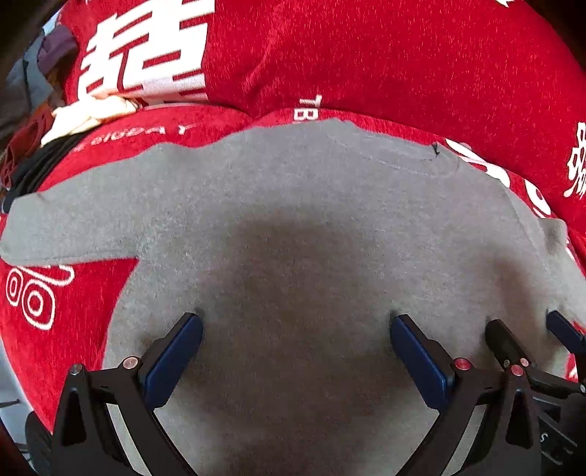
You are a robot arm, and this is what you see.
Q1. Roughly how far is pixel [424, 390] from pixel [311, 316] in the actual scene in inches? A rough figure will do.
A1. Approx. 3in

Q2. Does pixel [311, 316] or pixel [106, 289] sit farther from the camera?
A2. Pixel [106, 289]

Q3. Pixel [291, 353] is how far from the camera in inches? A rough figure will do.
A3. Approx. 4in

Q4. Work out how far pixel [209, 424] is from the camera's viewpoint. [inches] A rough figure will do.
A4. Approx. 3in

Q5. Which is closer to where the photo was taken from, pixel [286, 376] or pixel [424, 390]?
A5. Pixel [424, 390]

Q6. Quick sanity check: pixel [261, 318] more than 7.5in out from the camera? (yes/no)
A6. No

